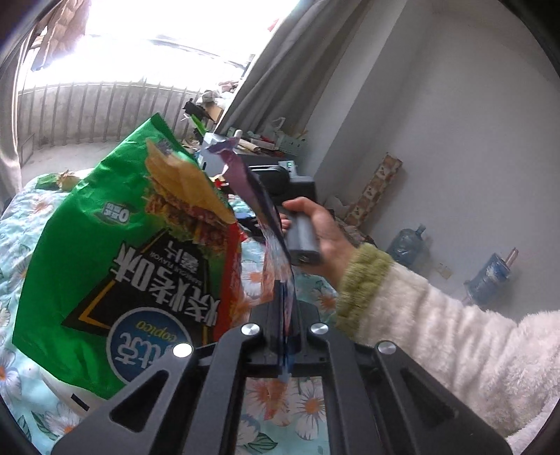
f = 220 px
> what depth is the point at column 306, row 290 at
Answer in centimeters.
34.1 centimeters
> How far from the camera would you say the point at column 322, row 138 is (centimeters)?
141.5 centimeters
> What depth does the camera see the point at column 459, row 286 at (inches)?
52.8 inches
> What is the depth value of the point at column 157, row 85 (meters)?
1.419 meters
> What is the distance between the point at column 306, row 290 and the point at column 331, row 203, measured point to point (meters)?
1.553 meters
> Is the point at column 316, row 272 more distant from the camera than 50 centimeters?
no
